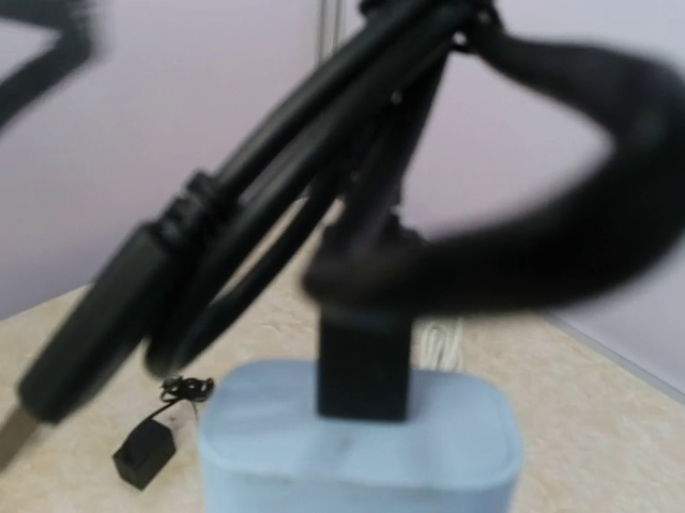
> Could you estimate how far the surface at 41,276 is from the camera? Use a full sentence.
From where the picture was taken, the surface at 41,276 is about 24.3 in away.
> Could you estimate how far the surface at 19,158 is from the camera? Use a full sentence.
From where the picture was taken, the surface at 19,158 is about 21.1 in away.
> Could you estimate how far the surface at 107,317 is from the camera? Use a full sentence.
From where the picture was taken, the surface at 107,317 is about 2.2 in away.
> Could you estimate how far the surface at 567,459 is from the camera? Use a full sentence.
From where the picture was taken, the surface at 567,459 is about 18.5 in away.
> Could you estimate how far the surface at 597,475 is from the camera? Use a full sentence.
From where the picture was taken, the surface at 597,475 is about 17.9 in away.
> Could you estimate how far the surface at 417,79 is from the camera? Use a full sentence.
From where the picture was taken, the surface at 417,79 is about 2.5 in away.
